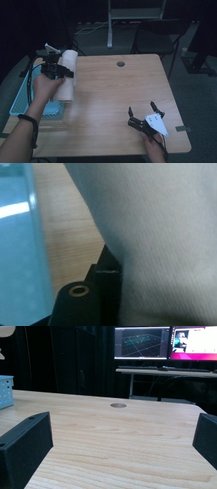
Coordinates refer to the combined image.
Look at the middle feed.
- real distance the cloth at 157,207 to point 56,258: 21.0 cm
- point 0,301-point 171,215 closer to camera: Point 171,215
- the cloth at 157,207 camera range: 6.3 cm
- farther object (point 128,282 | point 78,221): Point 78,221
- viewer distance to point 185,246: 6.3 cm
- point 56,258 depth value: 26.2 cm
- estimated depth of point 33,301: 24.9 cm
